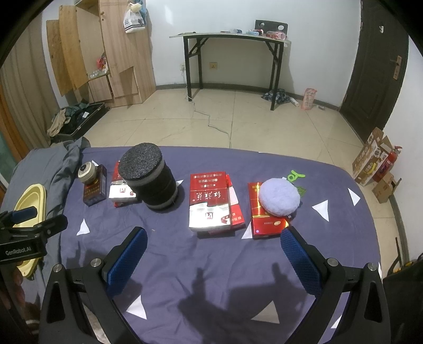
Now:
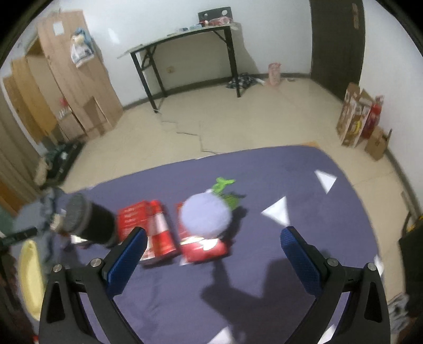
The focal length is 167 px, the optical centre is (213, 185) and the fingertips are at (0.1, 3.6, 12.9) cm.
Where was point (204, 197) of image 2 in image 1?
[282, 182]
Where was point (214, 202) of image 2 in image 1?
[291, 188]
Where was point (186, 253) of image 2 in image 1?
[255, 226]
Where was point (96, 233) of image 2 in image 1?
[155, 191]
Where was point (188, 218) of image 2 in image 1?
[270, 195]
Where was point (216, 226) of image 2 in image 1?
[291, 206]
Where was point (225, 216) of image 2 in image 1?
[297, 200]
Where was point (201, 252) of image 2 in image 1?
[270, 227]
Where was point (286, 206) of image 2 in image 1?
[327, 207]
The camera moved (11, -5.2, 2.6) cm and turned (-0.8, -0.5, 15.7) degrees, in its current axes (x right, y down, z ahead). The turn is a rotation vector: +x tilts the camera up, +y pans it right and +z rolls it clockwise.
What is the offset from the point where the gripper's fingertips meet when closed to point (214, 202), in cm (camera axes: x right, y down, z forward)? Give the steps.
Same point in image 1: (291, 188)
Lens distortion: too large to triangulate
Depth by eye: about 19.7 cm
Right of the camera = (x - centre x) * depth / focal length = (214 - 213) * 19.7 / 167 = 0.1 cm
Down from the camera = (y - centre y) * depth / focal length = (202 - 185) * 19.7 / 167 = 2.0 cm
Offset = (right, down, depth) - fingertips = (0.1, 2.0, 19.7) - (0.1, 3.6, 12.9) = (0.0, -1.6, 6.8) cm
Would closing now pinch that exact spot? no
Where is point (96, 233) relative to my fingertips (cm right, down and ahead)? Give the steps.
Same point in image 1: (155, 191)
Lens distortion: too large to triangulate
Depth by eye: about 21.1 cm
Right of the camera: about -18.8 cm
Down from the camera: about 7.8 cm
Offset = (right, down, depth) - fingertips = (-18.8, 7.8, 21.1) - (0.1, 3.6, 12.9) = (-18.9, 4.2, 8.2) cm
Would closing now pinch that exact spot? no
